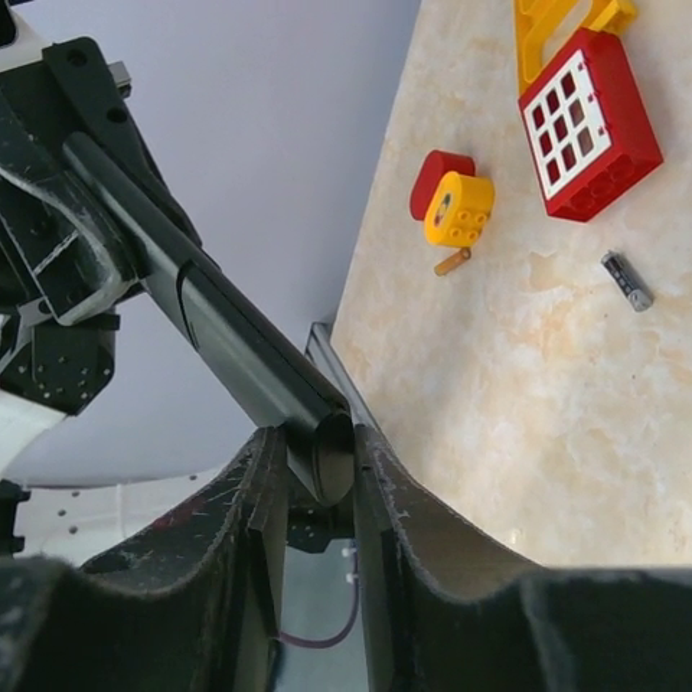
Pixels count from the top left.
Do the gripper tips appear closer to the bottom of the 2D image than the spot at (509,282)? Yes.
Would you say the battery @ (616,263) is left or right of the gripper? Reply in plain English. The battery @ (616,263)? right.
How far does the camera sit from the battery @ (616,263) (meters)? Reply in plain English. 0.372 m or so.
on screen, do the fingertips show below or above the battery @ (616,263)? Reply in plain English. The fingertips appear below the battery @ (616,263) in the picture.
